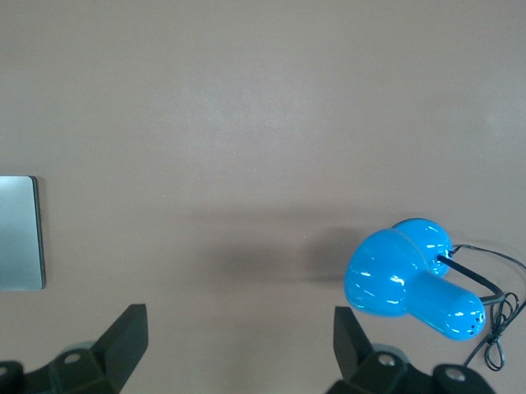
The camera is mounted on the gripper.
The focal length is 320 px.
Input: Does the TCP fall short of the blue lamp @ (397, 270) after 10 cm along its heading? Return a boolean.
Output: True
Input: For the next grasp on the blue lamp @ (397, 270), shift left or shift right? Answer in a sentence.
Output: In the photo, the blue lamp @ (397, 270) is found to the right of the gripper.
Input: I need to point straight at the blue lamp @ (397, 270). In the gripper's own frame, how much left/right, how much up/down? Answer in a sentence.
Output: The in-plane displacement from the gripper axis to the blue lamp @ (397, 270) amounts to 16.4 cm to the right and 4.6 cm down.
